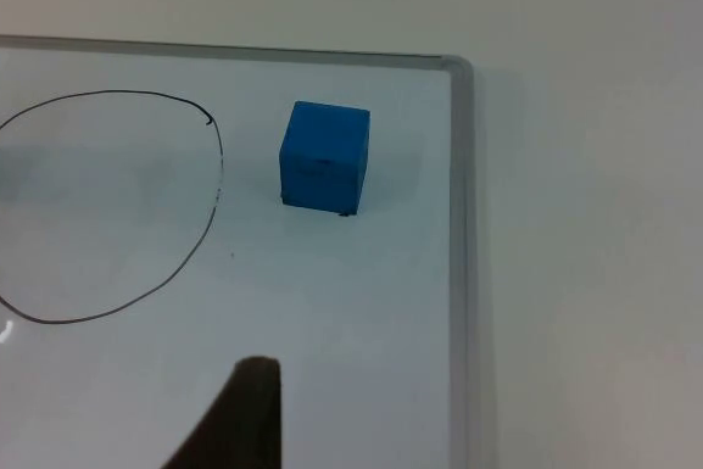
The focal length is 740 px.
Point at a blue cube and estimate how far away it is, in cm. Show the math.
Position in the image: (328, 138)
Edge pixels: (314, 208), (333, 106)
Size in pixels = sqrt((333 - 314)^2 + (208 - 106)^2) = 104 px
Physical size ≈ 6.6 cm
Depth = focal length * physical size / size in pixels = 740 * 6.6 / 104 = 47.0 cm
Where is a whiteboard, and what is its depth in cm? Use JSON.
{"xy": [102, 188], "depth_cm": 50.3}
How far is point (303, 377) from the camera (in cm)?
40.4
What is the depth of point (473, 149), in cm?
52.1
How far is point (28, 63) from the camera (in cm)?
59.4
